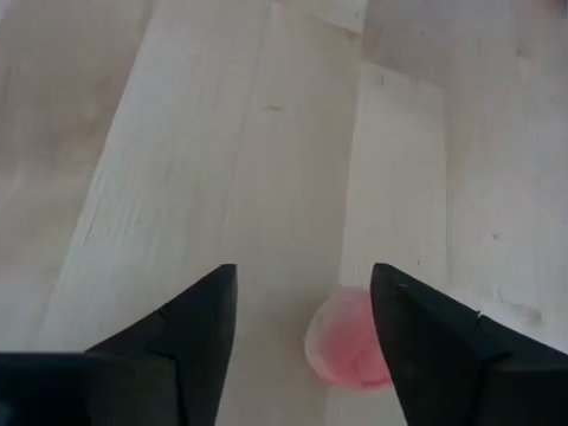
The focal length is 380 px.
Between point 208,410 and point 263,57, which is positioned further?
point 263,57

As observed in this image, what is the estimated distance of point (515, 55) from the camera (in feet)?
0.72

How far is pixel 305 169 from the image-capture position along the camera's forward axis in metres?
0.15

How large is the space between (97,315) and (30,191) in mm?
47

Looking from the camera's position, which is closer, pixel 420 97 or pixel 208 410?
pixel 208 410

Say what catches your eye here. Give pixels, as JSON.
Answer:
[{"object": "small pink berry", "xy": [347, 343]}]

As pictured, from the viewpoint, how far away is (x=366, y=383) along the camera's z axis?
12.2cm

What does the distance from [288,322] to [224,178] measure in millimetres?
58

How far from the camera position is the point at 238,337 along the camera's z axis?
12.6cm

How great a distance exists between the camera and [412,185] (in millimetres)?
169

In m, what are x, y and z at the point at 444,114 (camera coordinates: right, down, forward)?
(0.077, -0.048, 0.188)

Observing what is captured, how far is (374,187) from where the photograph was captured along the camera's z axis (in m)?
0.16

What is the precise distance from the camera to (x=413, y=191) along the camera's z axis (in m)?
0.17

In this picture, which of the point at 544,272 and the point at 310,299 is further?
the point at 544,272

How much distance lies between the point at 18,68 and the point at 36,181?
0.04 m

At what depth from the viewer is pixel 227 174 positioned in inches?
5.69

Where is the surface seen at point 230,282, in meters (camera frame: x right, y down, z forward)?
(-0.013, 0.017, 0.095)

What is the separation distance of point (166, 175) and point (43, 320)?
0.198 feet
